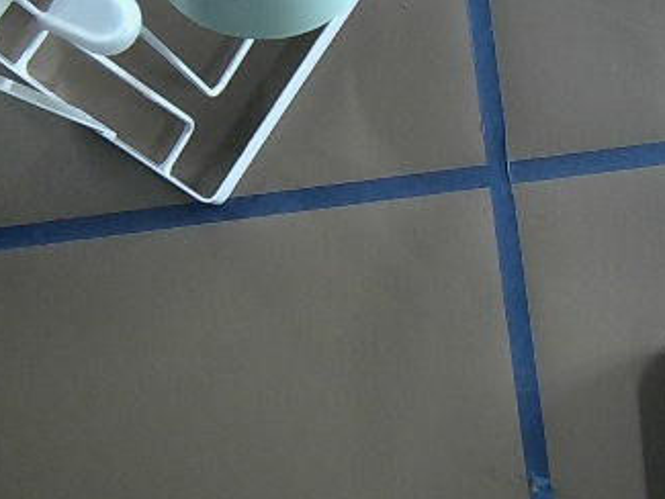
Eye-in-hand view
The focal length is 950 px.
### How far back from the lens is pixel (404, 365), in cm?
40.7

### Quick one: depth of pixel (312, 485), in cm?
41.0

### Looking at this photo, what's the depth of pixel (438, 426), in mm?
403

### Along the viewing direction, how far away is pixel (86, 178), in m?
0.431

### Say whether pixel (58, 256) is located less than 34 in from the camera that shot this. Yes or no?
yes

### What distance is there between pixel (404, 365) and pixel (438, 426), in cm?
3.0

